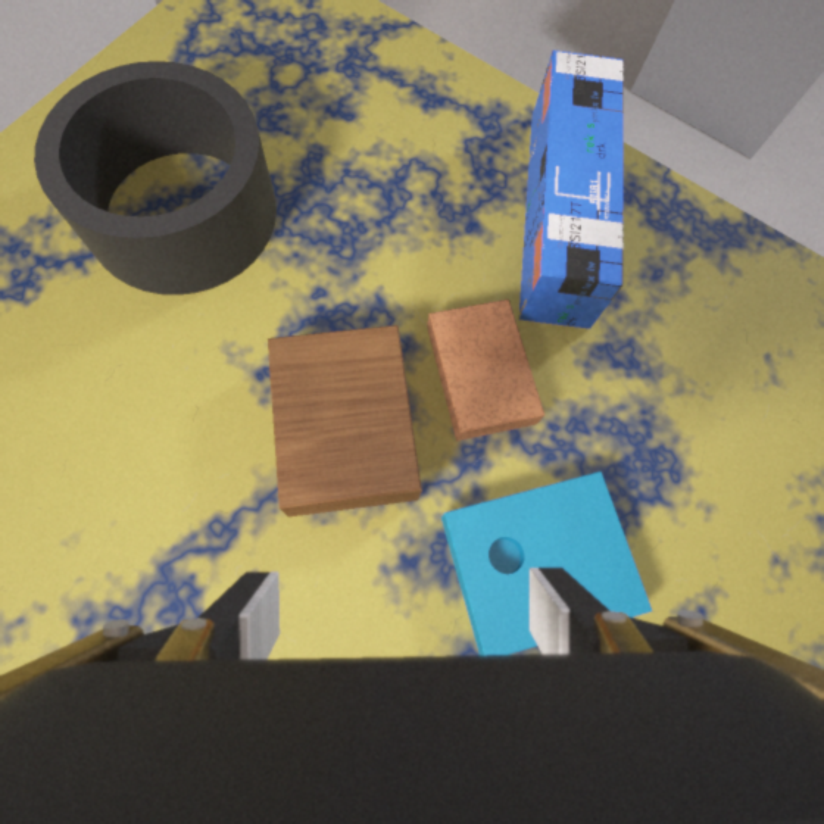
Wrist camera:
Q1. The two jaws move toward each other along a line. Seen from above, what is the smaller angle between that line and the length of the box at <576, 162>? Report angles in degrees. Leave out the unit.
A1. 82

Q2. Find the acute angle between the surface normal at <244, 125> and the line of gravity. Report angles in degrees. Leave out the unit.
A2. 0

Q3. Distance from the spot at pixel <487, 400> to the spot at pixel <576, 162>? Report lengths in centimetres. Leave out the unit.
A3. 12

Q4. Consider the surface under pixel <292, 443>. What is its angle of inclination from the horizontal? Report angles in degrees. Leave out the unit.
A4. 0

